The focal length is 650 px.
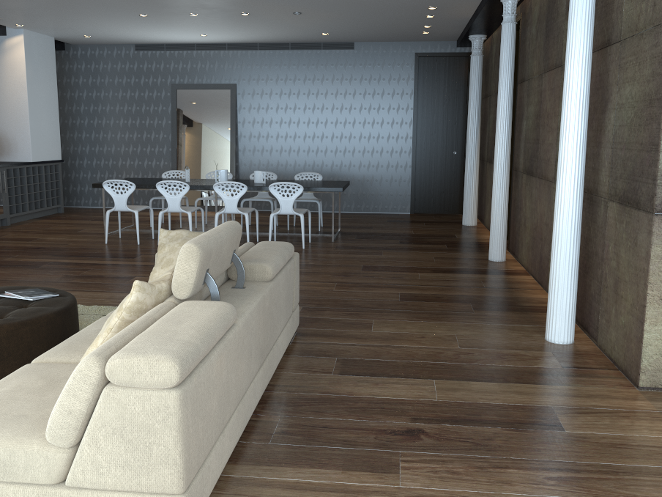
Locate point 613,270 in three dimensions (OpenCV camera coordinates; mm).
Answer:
(1797, 142, 4153)

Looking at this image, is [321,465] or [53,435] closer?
[53,435]

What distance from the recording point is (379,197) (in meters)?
11.7

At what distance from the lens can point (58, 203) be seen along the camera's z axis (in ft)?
37.5

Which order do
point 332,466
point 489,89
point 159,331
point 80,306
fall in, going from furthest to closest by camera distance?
point 489,89
point 80,306
point 332,466
point 159,331

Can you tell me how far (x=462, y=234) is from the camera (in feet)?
30.8

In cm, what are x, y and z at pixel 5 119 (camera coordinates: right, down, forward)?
(-520, -206, 1031)

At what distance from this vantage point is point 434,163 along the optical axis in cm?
1162

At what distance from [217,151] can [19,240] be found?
4181 mm

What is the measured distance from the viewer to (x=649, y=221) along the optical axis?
358 centimetres

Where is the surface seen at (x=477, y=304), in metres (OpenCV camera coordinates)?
(1.24, 0.47, 5.51)

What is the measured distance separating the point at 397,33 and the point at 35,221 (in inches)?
257

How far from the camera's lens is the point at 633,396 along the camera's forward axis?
3597 millimetres

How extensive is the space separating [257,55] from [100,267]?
6.02 metres

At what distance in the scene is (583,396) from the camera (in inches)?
141

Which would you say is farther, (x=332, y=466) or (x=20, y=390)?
(x=332, y=466)

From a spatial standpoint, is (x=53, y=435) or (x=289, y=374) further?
(x=289, y=374)

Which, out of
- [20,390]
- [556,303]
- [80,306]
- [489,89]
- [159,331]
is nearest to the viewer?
[159,331]

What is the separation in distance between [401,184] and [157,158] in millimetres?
4548

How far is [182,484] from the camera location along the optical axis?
218 cm

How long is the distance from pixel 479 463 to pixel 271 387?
129cm

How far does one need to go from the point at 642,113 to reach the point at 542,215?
255cm

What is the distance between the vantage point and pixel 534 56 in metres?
6.75
